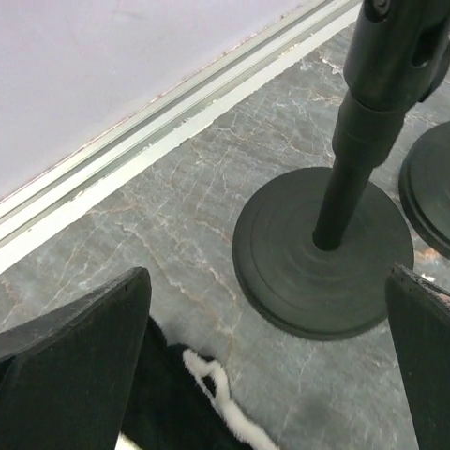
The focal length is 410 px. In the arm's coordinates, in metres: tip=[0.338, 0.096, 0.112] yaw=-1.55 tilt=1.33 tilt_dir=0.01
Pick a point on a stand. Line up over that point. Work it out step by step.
Stand: at (322, 239)
Going straight down, the gripper lands at: (261, 330)
Gap right in the picture: about 0.033 m
Gap up in the picture: about 0.044 m
Picture right, in the arm's axes = (cos(yaw), sin(yaw)) = (cos(-1.55), sin(-1.55)) = (0.021, -1.000)
Picture up, in the arm's axes = (-sin(yaw), cos(yaw)) = (1.000, 0.021)
Move = gap right * picture right + gap up * picture up = 0.033 * (0.021, -1.000) + 0.044 * (1.000, 0.021) = (0.045, -0.032) m
New position = tip + move = (0.338, 0.096) + (0.045, -0.032) = (0.383, 0.064) m
Distance to move = sqrt(0.045^2 + (-0.032)^2) = 0.055 m
Lined up to begin with (within 0.02 m)? 0.055 >= 0.02, so no
